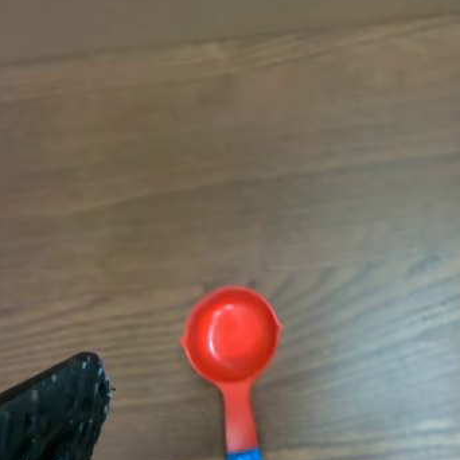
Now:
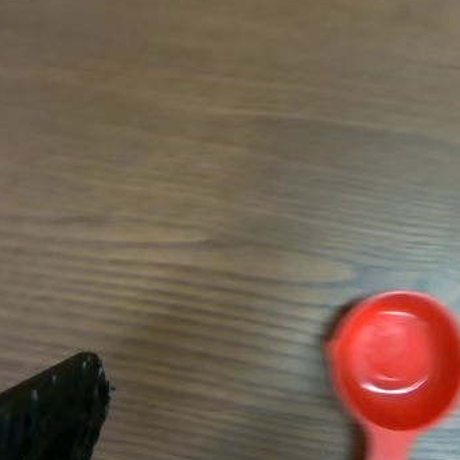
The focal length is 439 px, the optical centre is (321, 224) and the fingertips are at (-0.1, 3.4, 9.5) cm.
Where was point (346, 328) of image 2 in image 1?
[192, 327]
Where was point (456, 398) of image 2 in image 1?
[275, 350]
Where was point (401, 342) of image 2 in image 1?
[233, 324]
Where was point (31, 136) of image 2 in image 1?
out of view
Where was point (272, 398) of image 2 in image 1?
[162, 393]
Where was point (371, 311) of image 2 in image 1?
[207, 310]
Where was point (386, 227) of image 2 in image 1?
[220, 252]
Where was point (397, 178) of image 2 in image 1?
[221, 215]
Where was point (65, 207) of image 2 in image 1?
out of view
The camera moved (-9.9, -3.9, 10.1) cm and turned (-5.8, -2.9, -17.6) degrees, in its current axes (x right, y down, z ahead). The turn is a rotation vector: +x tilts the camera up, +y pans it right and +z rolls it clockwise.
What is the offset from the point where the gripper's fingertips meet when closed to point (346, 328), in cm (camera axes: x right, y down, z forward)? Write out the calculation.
Match in image 1: (192, 327)
Lens distortion: small
Without the rotation = (192, 327) rotated by (5.8, 2.9, 17.6) degrees = (199, 242)
Shift in x = 199 - 346 = -147 px
Pixels from centre = 199 - 321 = -122 px
Depth = (focal length * move right - pixels from centre * move ahead) / shift = (439 * (-9.9) - (-122) * 10.1) / (-147) = (-4346.1 - (-1232.2)) / (-147) = -3113.9 / (-147) = 21.2 cm
Right of the camera = (x - centre x) * depth / focal length = (346 - 321) * 21.2 / 439 = 1.2 cm
Down from the camera = (y - centre y) * depth / focal length = (328 - 224) * 21.2 / 439 = 5.0 cm
From the fingertips = (right, down, depth) - fingertips = (1.2, 5.0, 21.2) - (-0.1, 3.4, 9.5) = (1.3, 1.6, 11.7) cm
Between the fingers? no
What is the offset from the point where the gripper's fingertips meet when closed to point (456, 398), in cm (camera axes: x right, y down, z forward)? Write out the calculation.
Match in image 1: (275, 350)
Lens distortion: small
Without the rotation = (275, 350) rotated by (5.8, 2.9, 17.6) degrees = (270, 287)
Shift in x = 270 - 456 = -186 px
Pixels from centre = 270 - 321 = -51 px
Depth = (focal length * move right - pixels from centre * move ahead) / shift = (439 * (-9.9) - (-51) * 10.1) / (-186) = (-4346.1 - (-515.1)) / (-186) = -3831 / (-186) = 20.6 cm
Right of the camera = (x - centre x) * depth / focal length = (456 - 321) * 20.6 / 439 = 6.3 cm
Down from the camera = (y - centre y) * depth / focal length = (398 - 224) * 20.6 / 439 = 8.2 cm
From the fingertips = (right, down, depth) - fingertips = (6.3, 8.2, 20.6) - (-0.1, 3.4, 9.5) = (6.4, 4.8, 11.1) cm
Between the fingers? no
